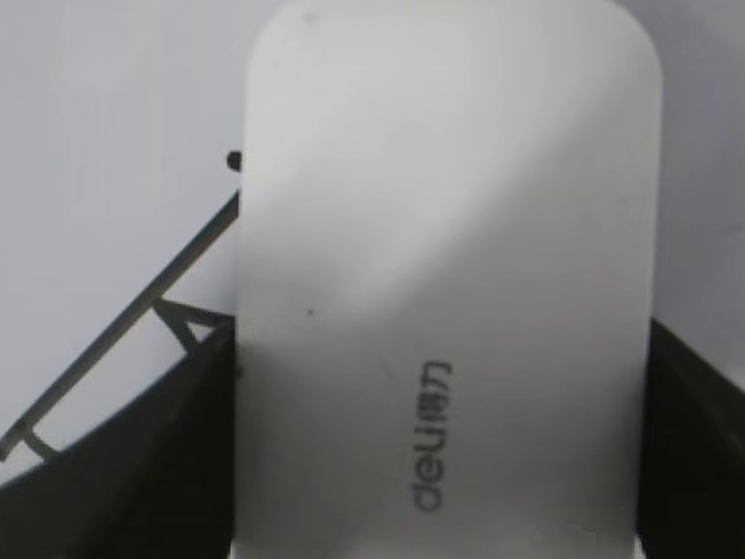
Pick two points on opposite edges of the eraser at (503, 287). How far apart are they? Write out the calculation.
True size ≈ 5.9 cm
Edge pixels: (240, 281), (651, 291)
Apparent size = √((651 - 240)² + (291 - 281)²) = 411 px
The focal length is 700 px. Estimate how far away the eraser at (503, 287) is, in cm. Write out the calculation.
Distance from the camera = focal length · true size / apparent size = 700 · 5.9 / 411 = 10.0 cm
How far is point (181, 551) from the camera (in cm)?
8.2
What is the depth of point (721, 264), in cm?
13.9
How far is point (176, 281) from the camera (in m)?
0.156
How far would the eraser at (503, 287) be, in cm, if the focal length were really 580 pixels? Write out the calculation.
Distance from the camera = focal length · true size / apparent size = 580 · 5.9 / 411 = 8.3 cm
